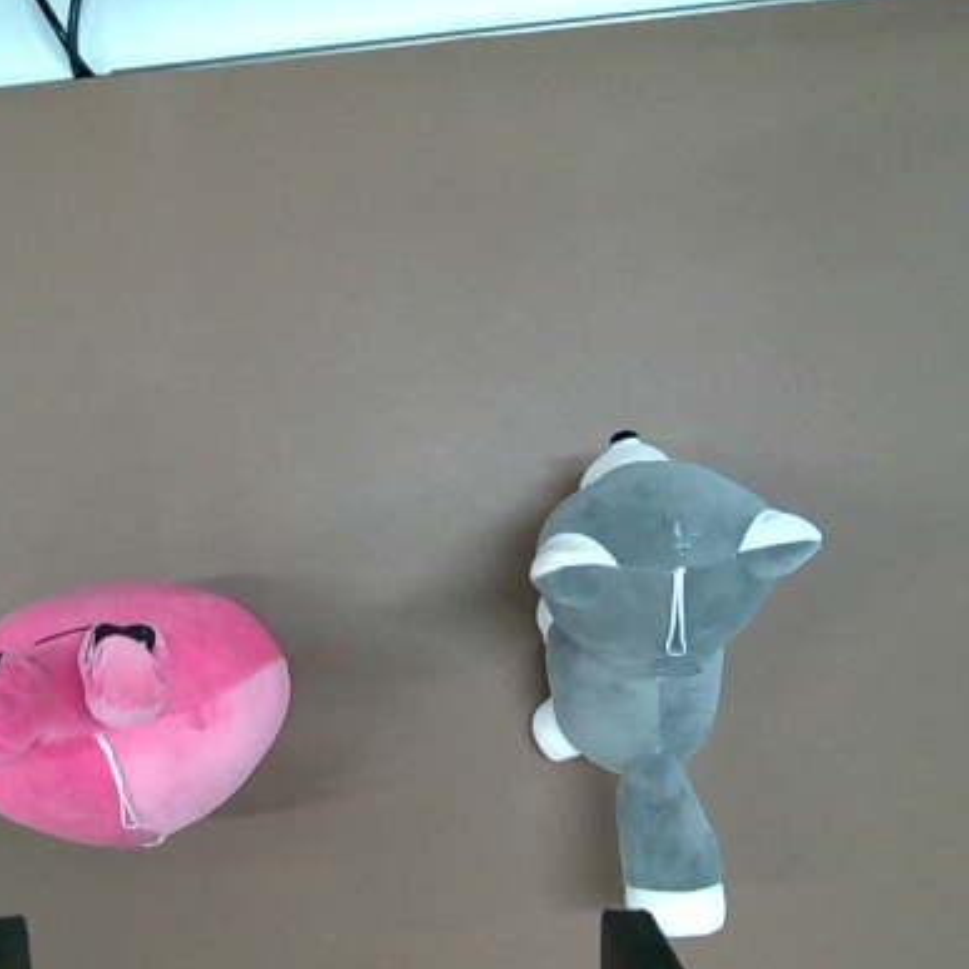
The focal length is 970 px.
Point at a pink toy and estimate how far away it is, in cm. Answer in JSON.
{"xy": [116, 709], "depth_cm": 43.4}
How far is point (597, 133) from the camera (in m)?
0.61
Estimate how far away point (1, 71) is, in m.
0.61
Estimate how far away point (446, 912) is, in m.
0.63
